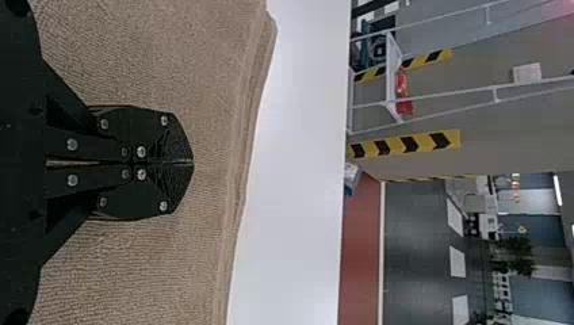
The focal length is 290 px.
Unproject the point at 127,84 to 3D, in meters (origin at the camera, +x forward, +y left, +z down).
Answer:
(0.194, 0.108, -0.051)

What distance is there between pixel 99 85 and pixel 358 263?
243.3cm

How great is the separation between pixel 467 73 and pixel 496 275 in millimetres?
12089

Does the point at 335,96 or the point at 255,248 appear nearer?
the point at 255,248

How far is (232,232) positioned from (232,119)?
0.097 m

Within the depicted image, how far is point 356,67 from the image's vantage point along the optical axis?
2504 mm

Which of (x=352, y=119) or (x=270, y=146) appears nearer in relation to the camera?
(x=270, y=146)

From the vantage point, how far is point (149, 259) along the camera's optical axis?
0.638 feet

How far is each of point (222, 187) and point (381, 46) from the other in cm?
250.2

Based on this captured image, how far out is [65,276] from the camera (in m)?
0.159

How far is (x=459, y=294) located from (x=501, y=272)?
678.0cm

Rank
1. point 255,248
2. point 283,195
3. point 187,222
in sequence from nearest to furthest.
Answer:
point 187,222
point 255,248
point 283,195

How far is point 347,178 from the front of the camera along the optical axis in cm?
203.9

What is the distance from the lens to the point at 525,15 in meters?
1.784

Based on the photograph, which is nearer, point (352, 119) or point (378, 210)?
point (352, 119)

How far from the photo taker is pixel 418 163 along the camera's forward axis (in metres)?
2.237

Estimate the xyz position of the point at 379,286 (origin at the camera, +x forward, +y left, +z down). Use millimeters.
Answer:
(2654, -802, 1136)

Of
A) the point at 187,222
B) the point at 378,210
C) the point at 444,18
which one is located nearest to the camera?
the point at 187,222

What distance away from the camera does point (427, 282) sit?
400.3cm

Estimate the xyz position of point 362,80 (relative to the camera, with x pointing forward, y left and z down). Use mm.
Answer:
(2370, -571, -652)

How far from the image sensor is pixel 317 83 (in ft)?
1.376

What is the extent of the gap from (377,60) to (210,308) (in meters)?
2.470

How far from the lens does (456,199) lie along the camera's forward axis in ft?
21.416
